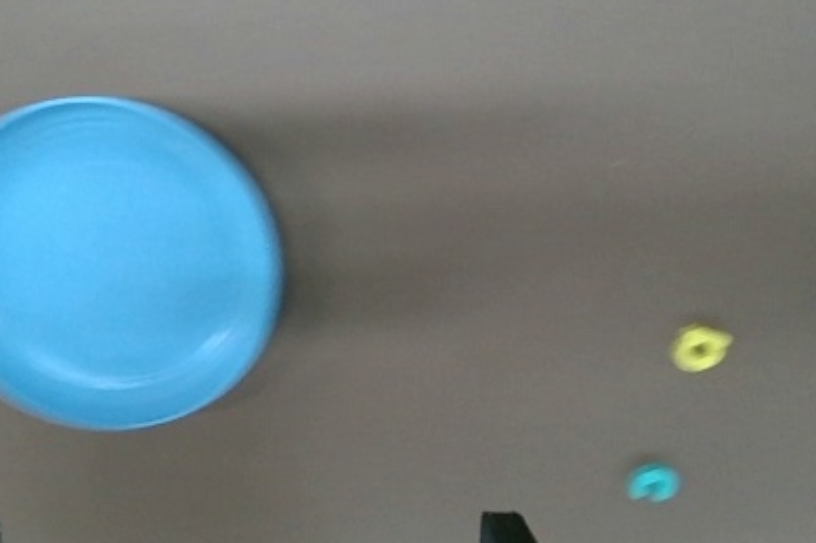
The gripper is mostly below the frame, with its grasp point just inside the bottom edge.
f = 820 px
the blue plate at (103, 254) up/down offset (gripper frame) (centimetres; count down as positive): -1.6
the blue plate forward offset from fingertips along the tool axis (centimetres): 31.3
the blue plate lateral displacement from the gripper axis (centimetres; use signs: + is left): 10.1
